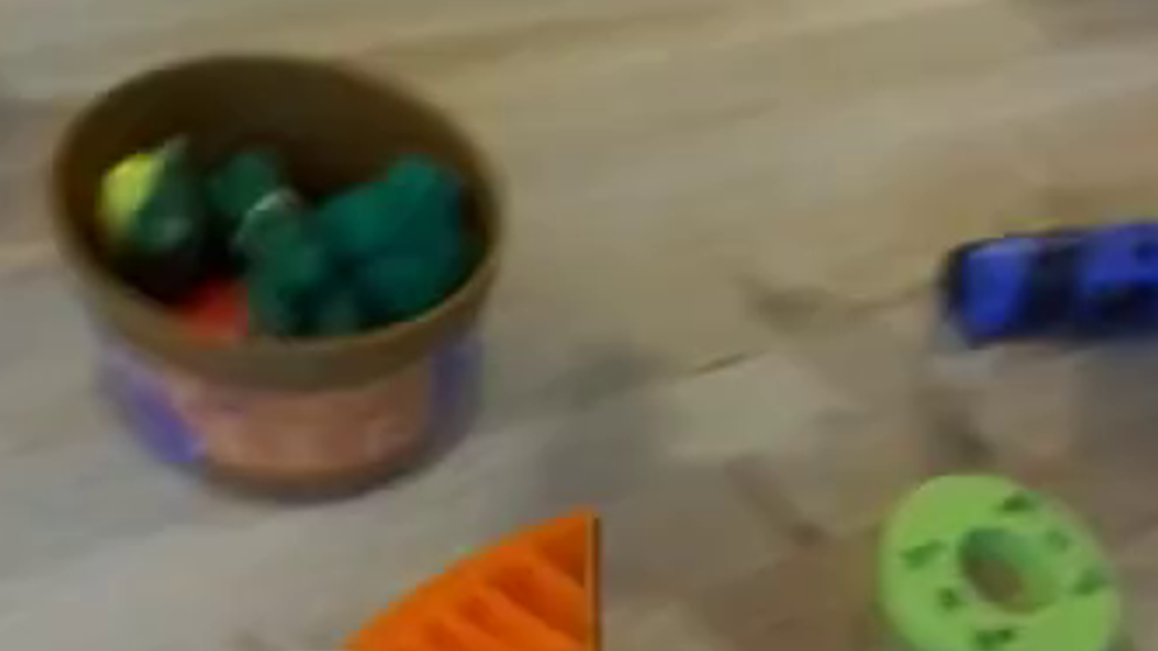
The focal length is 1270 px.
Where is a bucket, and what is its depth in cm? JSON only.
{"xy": [281, 414], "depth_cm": 39.3}
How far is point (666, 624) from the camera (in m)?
0.448
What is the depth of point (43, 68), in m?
0.550
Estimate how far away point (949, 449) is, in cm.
51.9
